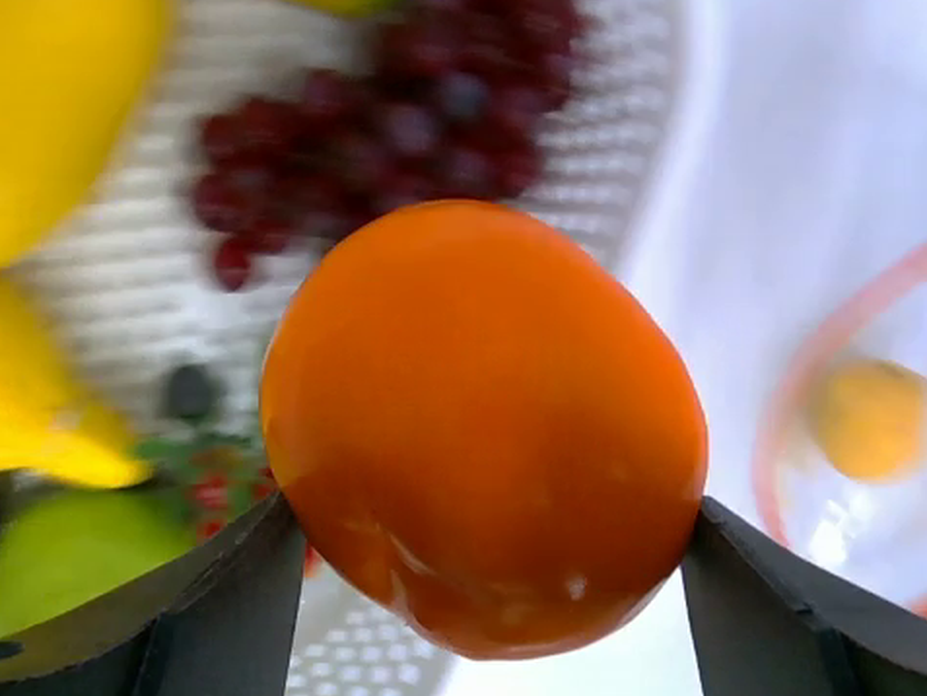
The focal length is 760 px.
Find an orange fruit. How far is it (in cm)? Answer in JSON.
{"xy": [482, 424], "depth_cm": 11.3}
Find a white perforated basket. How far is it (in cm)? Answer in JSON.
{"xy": [129, 294], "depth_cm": 27.7}
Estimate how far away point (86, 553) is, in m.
0.244
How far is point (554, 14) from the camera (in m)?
0.250
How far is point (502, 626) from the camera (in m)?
0.117
